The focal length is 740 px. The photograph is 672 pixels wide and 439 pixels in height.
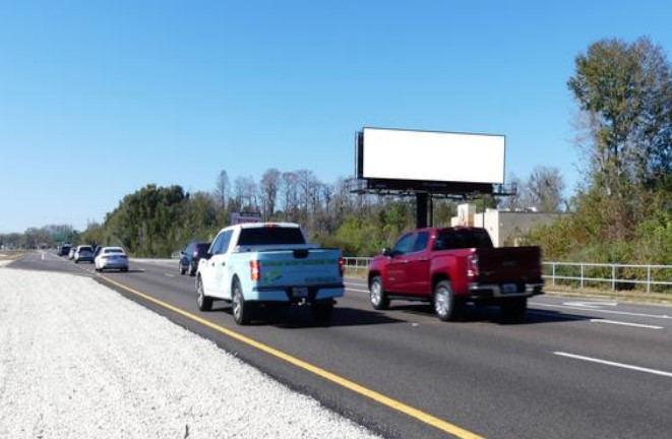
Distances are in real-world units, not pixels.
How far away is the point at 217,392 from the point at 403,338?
5184 millimetres

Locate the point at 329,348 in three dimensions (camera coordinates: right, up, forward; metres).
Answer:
(-0.10, -2.06, 11.89)

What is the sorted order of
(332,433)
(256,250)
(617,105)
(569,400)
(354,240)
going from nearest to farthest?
1. (332,433)
2. (569,400)
3. (256,250)
4. (617,105)
5. (354,240)

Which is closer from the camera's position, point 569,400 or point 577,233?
point 569,400

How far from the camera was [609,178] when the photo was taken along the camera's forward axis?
153 feet

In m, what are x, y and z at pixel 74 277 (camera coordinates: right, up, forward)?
(-12.44, -2.78, 35.31)

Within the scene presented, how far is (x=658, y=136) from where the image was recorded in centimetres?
4844

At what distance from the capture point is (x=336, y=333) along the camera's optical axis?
13.7 m

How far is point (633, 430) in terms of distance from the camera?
671 cm

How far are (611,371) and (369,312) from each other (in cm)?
878

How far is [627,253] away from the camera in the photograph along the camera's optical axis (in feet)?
94.0

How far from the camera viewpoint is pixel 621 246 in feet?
95.8

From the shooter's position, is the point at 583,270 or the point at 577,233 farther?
the point at 577,233

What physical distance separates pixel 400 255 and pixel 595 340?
19.4 ft

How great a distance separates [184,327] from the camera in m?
14.6

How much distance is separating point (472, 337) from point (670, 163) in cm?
4117

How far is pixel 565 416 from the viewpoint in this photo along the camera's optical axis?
7207mm

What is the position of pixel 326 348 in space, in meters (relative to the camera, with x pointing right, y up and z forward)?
(-0.15, -2.06, 11.90)

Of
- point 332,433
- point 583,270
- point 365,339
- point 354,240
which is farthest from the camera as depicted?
point 354,240

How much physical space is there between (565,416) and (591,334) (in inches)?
252

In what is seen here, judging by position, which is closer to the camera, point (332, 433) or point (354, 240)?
point (332, 433)

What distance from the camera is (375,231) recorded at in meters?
63.8

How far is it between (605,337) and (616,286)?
15.4 m
